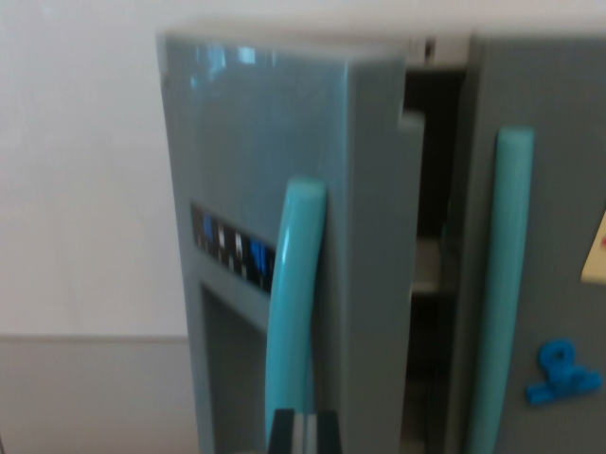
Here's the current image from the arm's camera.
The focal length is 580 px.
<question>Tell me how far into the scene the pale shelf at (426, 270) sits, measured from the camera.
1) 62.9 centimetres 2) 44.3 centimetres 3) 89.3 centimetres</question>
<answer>2</answer>
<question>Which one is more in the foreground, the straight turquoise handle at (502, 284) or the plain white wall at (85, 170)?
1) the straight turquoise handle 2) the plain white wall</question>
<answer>1</answer>
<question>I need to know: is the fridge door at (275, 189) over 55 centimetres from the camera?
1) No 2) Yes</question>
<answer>1</answer>
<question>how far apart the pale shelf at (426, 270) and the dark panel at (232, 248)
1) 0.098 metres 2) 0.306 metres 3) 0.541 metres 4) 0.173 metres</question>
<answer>4</answer>
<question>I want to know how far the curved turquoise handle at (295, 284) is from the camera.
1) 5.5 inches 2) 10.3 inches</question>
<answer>2</answer>
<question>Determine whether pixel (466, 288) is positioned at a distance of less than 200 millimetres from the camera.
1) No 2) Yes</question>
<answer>1</answer>
